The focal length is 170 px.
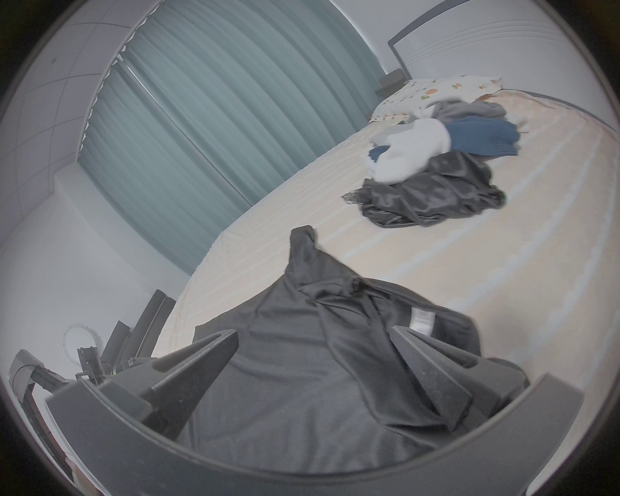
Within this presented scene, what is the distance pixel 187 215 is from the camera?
163.0 cm

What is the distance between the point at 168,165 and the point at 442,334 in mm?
2117

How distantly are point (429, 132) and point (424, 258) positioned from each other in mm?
236

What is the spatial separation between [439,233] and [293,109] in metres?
1.497

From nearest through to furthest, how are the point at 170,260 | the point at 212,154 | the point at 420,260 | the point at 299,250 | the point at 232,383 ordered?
the point at 420,260
the point at 232,383
the point at 299,250
the point at 212,154
the point at 170,260

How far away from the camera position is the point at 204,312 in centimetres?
49.5

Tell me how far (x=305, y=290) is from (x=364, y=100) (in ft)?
5.369

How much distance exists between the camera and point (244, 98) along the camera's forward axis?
40.94 inches

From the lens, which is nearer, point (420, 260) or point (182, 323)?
point (420, 260)

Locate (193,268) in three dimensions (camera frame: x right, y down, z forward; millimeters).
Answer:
(-1725, 308, 2157)

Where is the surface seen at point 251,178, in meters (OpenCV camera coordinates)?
(-0.560, -0.659, 1.470)

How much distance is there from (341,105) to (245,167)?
1009mm

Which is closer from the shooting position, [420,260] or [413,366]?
[413,366]

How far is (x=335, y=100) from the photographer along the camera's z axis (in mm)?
1104

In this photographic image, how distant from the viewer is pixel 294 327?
0.778 ft

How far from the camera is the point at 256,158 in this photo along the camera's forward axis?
136.5cm

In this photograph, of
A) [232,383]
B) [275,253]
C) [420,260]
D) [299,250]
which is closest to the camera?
[420,260]

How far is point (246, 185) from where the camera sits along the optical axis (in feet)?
4.946

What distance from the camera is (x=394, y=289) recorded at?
7.05 inches

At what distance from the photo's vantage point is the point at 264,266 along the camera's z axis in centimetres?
44.3

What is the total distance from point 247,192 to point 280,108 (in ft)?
2.736

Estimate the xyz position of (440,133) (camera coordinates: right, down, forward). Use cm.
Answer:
(23.1, -20.1, 21.2)

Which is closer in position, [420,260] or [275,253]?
[420,260]
